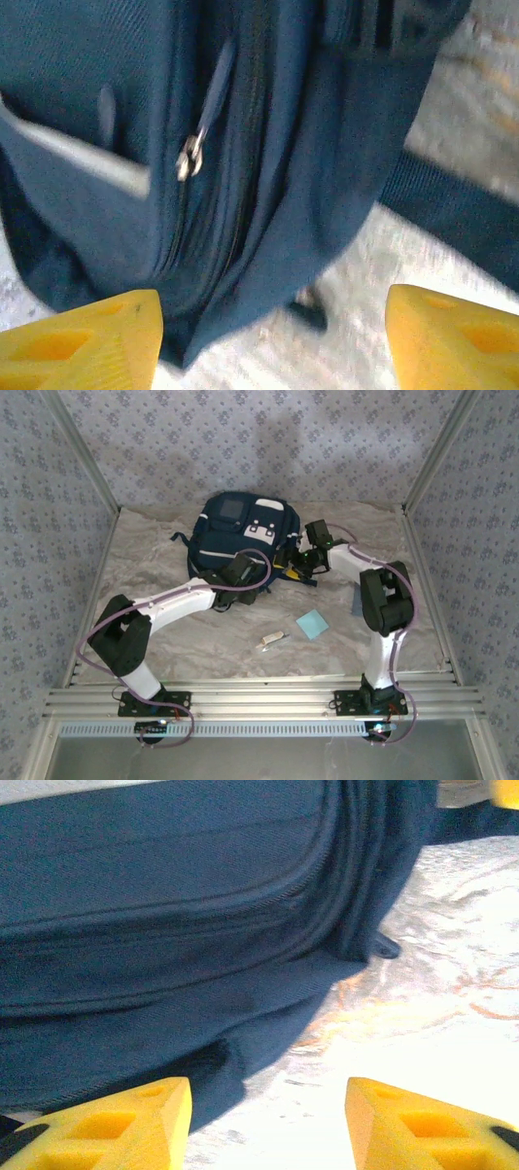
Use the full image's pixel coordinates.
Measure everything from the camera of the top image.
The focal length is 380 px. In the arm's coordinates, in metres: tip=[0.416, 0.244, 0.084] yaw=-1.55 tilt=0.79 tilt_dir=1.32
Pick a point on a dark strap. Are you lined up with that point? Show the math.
Dark strap: at (482, 229)
Where the gripper would land if it went straight down: (392, 227)
Offset right in the image: about 0.029 m
Offset up in the image: about 0.009 m
Image right, in the arm's axes = (cos(yaw), sin(yaw)) = (cos(-1.55), sin(-1.55)) = (0.021, -1.000)
Image up, in the arm's axes = (-sin(yaw), cos(yaw)) = (1.000, 0.021)
Move = offset right * image right + offset up * image up = 0.029 * (0.021, -1.000) + 0.009 * (1.000, 0.021) = (0.010, -0.029) m
Target = tip + move = (0.416, 0.244) + (0.010, -0.029) = (0.426, 0.215) m
Length of the move = sqrt(0.010^2 + (-0.029)^2) = 0.031 m
Lined up (within 0.02 m)? 0.031 >= 0.02, so no
